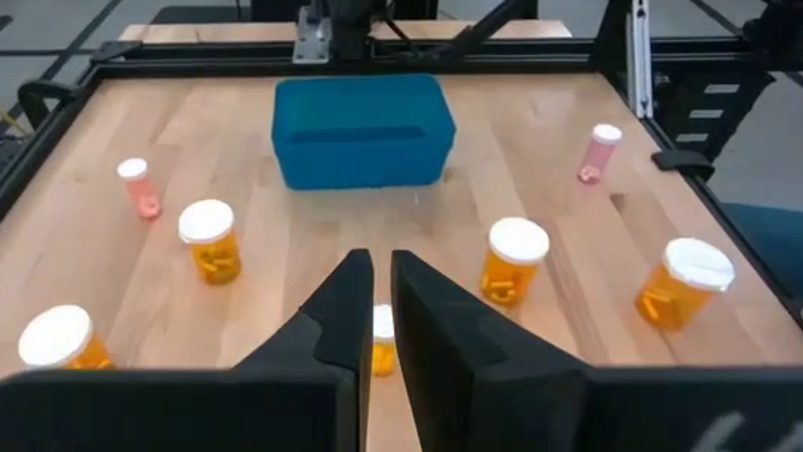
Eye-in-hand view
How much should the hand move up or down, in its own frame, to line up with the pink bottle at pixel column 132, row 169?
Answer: down: 80 mm
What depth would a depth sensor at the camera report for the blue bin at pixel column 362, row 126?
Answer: 516 mm
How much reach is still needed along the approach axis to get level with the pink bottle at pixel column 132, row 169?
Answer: 331 mm
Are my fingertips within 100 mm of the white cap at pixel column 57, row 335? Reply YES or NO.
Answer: NO
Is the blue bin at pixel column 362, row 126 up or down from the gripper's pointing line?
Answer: down
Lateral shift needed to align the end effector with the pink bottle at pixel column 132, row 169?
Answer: left: 205 mm
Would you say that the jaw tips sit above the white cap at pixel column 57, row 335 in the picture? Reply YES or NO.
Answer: YES
